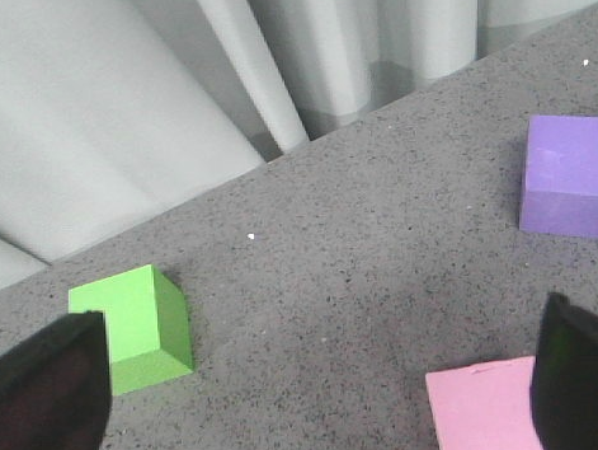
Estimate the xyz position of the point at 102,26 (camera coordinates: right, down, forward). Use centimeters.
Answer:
(-11.3, -11.4, 35.9)

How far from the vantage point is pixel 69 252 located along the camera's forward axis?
517mm

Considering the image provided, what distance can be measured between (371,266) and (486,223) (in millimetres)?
89

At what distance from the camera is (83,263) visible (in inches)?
19.90

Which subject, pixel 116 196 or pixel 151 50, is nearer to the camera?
pixel 151 50

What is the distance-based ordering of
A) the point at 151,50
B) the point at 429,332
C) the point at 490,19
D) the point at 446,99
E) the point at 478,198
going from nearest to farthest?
the point at 151,50 < the point at 429,332 < the point at 478,198 < the point at 446,99 < the point at 490,19

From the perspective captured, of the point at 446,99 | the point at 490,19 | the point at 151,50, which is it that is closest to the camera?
the point at 151,50

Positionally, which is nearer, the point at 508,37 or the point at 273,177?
the point at 273,177

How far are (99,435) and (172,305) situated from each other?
344 millimetres

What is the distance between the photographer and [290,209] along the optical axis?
0.49 metres

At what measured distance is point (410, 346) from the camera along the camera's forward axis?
0.42 meters

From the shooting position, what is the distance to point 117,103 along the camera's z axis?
408 millimetres

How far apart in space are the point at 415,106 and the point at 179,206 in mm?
211

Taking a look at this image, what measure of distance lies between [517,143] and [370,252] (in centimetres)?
14.2

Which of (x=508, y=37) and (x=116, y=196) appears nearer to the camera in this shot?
(x=116, y=196)

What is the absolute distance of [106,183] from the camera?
18.41 inches

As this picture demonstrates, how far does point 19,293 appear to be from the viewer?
1.662 ft

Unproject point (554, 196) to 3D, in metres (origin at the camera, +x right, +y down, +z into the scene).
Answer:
(0.160, -0.018, 0.387)

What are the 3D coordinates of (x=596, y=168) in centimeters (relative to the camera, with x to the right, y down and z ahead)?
(18.5, -3.5, 38.4)

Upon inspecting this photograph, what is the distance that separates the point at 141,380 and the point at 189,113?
187 mm

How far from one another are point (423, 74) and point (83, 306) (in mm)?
325

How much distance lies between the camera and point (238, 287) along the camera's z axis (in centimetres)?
46.7

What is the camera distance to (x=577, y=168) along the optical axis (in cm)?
38.7
